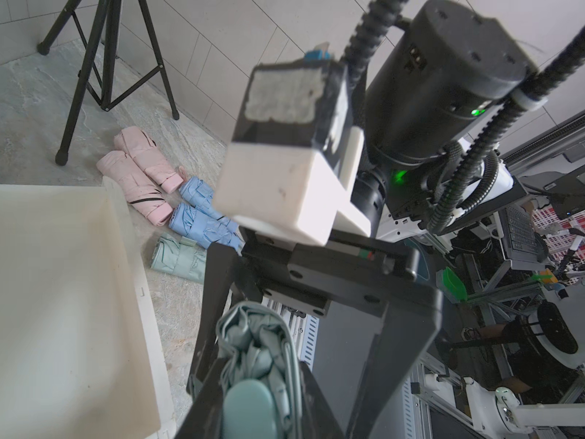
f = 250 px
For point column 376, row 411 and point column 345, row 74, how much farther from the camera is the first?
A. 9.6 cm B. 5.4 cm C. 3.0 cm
C
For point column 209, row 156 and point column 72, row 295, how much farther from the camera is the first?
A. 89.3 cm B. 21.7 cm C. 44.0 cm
C
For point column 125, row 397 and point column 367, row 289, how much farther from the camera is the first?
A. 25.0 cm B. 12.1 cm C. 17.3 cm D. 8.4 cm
B
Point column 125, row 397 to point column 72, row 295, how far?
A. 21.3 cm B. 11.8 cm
B
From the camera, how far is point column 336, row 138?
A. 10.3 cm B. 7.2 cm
B
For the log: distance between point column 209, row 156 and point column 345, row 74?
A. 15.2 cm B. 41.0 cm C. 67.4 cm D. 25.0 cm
C
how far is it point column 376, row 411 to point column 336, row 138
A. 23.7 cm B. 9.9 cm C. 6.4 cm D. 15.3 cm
B
